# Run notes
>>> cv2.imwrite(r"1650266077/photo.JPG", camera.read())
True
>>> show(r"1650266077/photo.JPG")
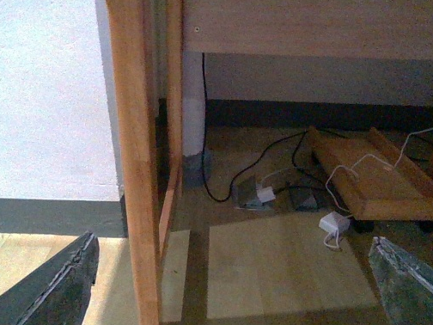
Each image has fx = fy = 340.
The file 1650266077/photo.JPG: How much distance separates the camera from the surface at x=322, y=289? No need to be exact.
735mm
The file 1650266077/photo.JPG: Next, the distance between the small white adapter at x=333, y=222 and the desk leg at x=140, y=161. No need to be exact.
681mm
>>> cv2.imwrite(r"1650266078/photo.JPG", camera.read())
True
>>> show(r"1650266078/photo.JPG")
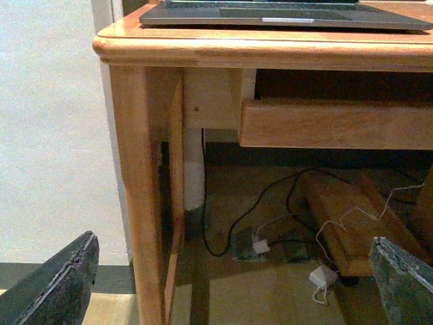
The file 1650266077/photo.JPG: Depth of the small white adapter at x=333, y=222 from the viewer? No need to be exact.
921mm
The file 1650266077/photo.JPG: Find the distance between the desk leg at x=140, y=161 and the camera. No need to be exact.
395mm
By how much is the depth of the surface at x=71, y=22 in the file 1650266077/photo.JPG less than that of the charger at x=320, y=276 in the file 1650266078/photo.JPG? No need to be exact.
404mm
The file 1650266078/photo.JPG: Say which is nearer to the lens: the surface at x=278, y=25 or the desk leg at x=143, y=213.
The surface at x=278, y=25
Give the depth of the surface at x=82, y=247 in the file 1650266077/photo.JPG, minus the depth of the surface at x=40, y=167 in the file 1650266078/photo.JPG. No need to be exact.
-623mm
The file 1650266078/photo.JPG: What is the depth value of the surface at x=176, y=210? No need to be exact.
947mm
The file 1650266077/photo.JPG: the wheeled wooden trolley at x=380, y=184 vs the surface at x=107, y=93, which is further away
The wheeled wooden trolley at x=380, y=184
